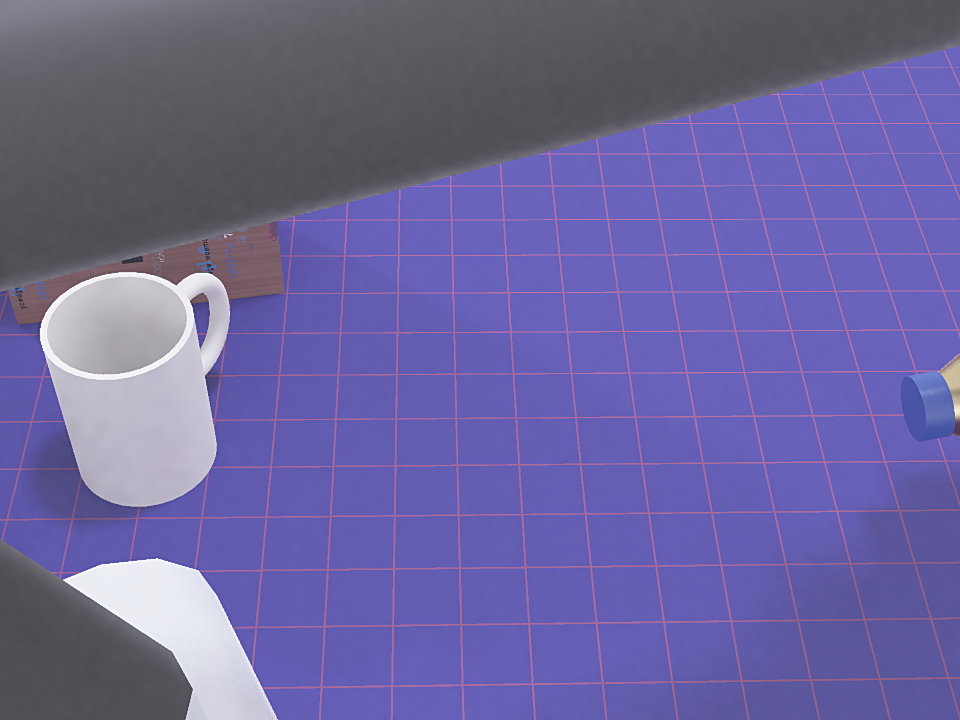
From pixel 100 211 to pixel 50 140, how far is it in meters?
0.02

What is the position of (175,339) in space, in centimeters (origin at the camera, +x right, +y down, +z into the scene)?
(-14.9, -1.0, 68.2)

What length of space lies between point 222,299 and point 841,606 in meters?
0.33

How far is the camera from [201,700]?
0.44m

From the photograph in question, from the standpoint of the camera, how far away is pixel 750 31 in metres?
0.32

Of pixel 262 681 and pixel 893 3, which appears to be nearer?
pixel 893 3

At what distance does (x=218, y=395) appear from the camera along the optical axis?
731 mm

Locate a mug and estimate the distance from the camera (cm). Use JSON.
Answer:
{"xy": [150, 407], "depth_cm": 63.3}

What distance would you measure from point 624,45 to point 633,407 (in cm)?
44.2

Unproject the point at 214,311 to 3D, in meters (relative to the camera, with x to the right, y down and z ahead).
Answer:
(-0.134, -0.024, 0.704)

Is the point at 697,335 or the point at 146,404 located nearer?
the point at 146,404

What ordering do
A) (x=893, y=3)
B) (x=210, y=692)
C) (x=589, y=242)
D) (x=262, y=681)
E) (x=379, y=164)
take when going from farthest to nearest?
(x=589, y=242), (x=262, y=681), (x=210, y=692), (x=893, y=3), (x=379, y=164)

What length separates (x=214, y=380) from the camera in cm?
73.8

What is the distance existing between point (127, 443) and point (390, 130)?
39.8 cm

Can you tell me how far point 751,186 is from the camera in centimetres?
85.8

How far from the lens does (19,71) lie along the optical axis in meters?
0.25

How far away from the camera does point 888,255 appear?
818 mm

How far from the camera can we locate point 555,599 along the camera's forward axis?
65.0cm
